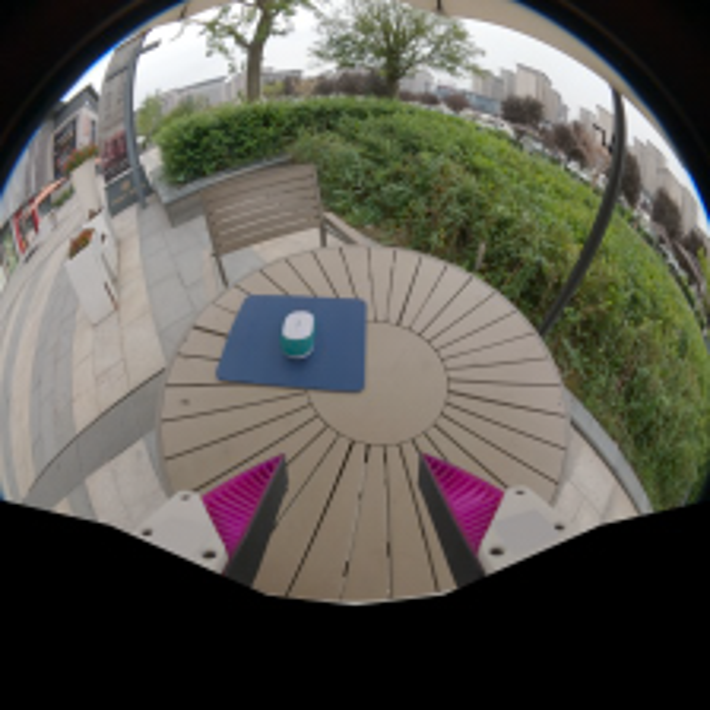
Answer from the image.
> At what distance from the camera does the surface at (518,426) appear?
Approx. 0.413 m
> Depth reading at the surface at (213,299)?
Approx. 0.548 m
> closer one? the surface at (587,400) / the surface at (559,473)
The surface at (559,473)
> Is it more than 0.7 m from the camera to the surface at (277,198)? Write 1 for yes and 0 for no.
1
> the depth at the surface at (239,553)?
Approx. 0.067 m
